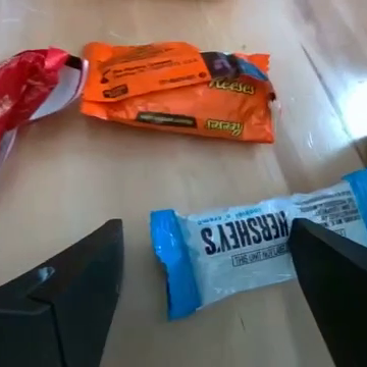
side offset the blue bar at [269, 245]	1.6cm to the right
the blue bar at [269, 245] range from camera	10.4cm
